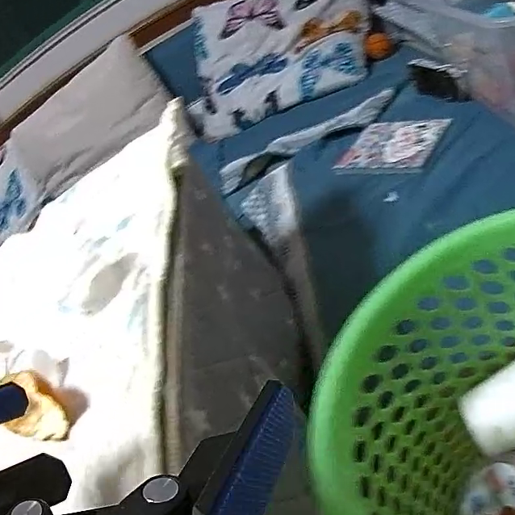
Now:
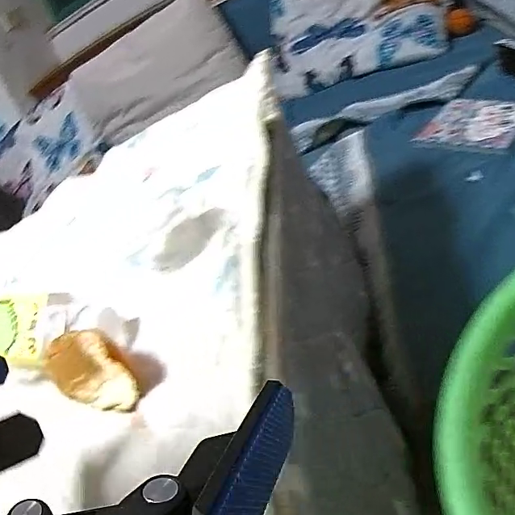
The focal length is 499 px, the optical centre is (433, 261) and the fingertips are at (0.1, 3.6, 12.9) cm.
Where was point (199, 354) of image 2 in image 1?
[115, 384]
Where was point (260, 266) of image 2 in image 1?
[164, 302]
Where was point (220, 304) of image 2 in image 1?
[131, 339]
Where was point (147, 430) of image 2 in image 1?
[76, 455]
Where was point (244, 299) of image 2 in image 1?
[150, 332]
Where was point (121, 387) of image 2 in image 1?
[54, 419]
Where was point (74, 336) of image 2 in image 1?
[13, 377]
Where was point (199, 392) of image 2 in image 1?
[115, 418]
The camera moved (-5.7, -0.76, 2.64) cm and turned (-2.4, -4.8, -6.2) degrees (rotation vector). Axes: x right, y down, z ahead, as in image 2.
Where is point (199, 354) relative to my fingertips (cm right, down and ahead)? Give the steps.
Same point in image 1: (115, 384)
Lens distortion: too large to triangulate
Depth by eye ≈ 27.2 cm
Right of the camera ≈ -14.0 cm
Down from the camera ≈ 5.6 cm
From the fingertips = (right, down, depth) - fingertips = (-14.0, 5.6, 27.2) - (0.1, 3.6, 12.9) = (-14.1, 2.0, 14.3) cm
Between the fingers? no
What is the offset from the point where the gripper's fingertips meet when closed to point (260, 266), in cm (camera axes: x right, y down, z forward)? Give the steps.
Same point in image 1: (164, 302)
Lens distortion: too large to triangulate
Depth by eye ≈ 32.9 cm
Right of the camera ≈ -11.9 cm
Down from the camera ≈ 0.4 cm
From the fingertips = (right, down, depth) - fingertips = (-11.9, 0.4, 32.9) - (0.1, 3.6, 12.9) = (-12.0, -3.2, 20.0) cm
Between the fingers? no
